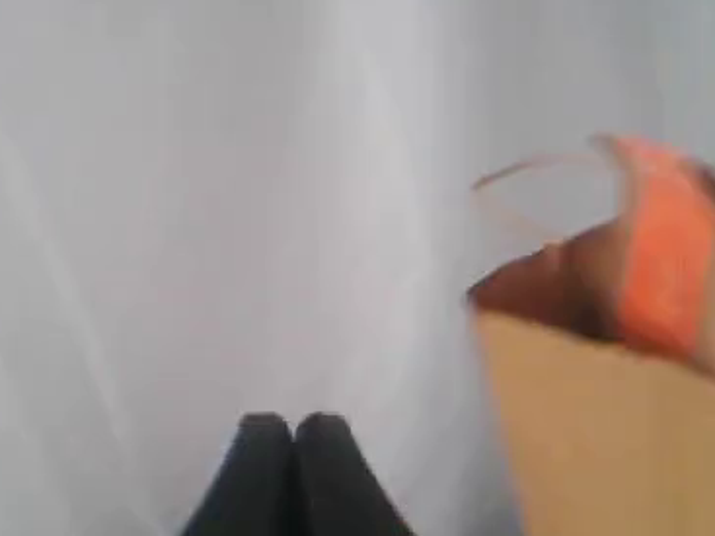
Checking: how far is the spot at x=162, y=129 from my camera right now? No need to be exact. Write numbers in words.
Forty-seven centimetres
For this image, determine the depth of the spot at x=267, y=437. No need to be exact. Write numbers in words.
Eleven centimetres
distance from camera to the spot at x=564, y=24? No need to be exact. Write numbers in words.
Fifty-eight centimetres
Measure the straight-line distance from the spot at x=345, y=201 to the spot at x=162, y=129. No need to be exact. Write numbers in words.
Twelve centimetres
